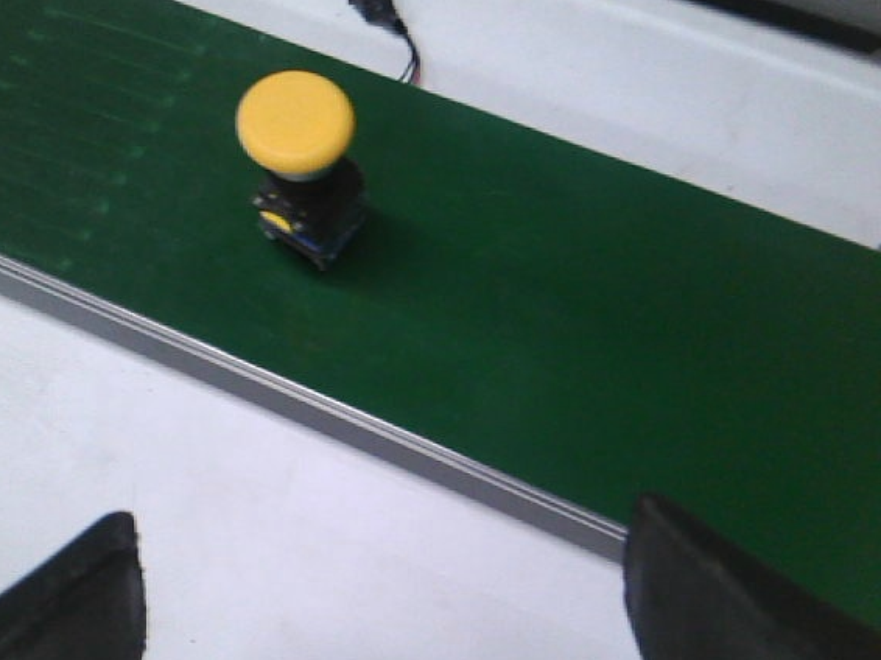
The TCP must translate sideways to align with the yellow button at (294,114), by 1.2 inches left.
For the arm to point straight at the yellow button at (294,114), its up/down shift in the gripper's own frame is 2.2 inches up.
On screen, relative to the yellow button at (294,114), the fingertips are lower.
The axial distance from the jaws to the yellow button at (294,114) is 6.0 inches.
